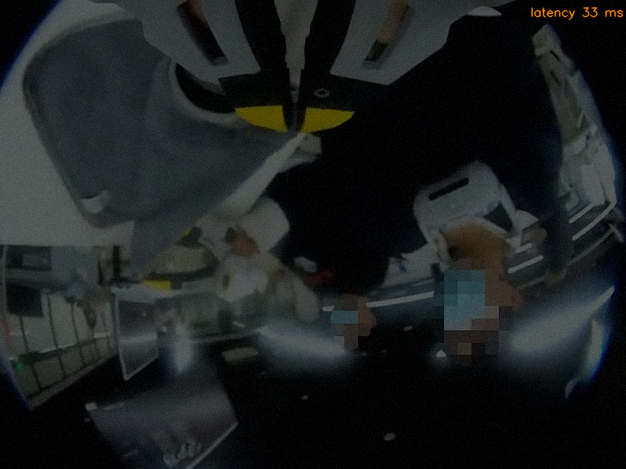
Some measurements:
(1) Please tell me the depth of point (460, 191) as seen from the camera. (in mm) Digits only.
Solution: 224
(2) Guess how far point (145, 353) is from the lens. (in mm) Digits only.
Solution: 431
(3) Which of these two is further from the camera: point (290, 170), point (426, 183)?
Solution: point (290, 170)
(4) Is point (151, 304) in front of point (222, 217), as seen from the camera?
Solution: no
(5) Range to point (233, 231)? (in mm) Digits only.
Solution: 422
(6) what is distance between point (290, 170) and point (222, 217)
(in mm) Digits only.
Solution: 188
